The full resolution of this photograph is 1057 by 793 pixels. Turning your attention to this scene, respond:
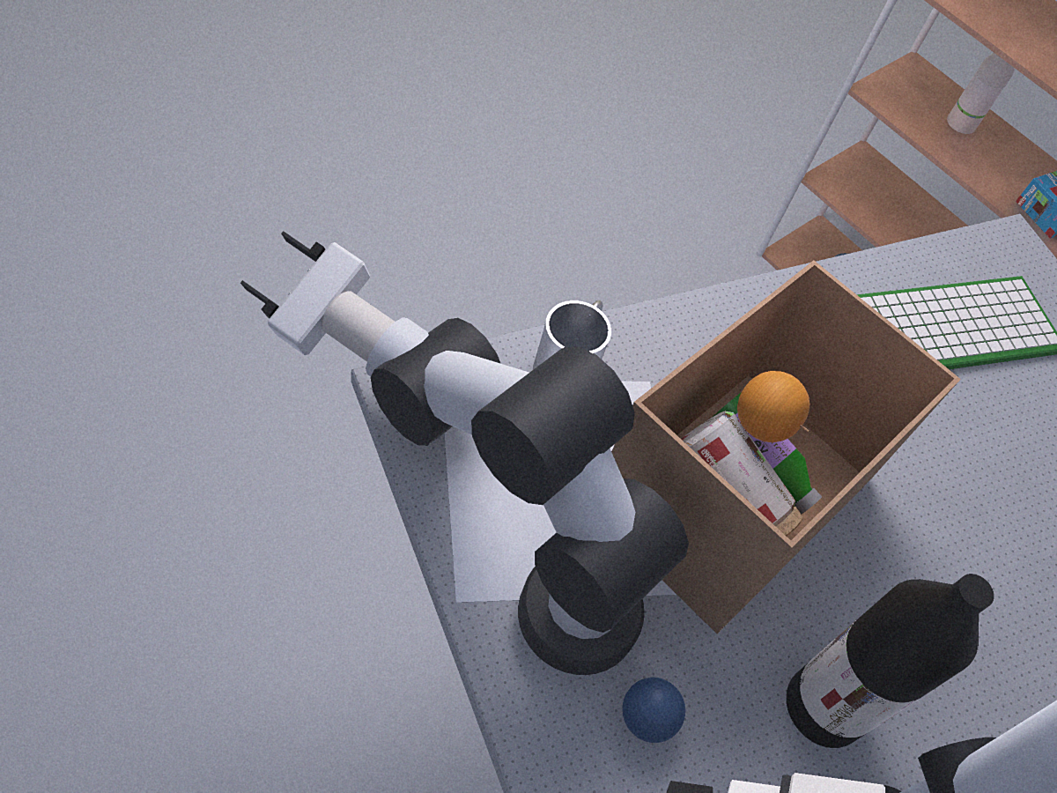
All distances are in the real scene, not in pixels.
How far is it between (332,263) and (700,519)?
0.49m

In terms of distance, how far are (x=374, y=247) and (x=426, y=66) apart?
62.6 cm

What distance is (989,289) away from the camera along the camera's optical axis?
1.48 metres

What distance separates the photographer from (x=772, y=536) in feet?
3.19

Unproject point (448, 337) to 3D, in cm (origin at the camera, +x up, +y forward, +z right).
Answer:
(6.4, 113.4, -8.6)

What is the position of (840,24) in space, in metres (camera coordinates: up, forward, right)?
(1.088, 3.087, 0.913)

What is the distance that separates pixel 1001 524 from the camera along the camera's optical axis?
50.42 inches

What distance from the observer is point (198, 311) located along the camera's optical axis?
2.17m

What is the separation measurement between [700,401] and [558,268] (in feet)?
3.97

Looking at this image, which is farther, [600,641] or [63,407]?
[63,407]

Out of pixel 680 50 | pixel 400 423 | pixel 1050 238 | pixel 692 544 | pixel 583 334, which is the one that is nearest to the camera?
pixel 692 544

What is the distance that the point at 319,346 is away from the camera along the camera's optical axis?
7.129 ft

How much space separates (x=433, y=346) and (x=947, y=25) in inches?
105.31

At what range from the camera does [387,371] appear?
3.628 feet

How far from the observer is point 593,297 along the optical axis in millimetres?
2365

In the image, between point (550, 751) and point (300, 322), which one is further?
point (300, 322)

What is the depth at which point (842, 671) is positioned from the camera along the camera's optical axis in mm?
992
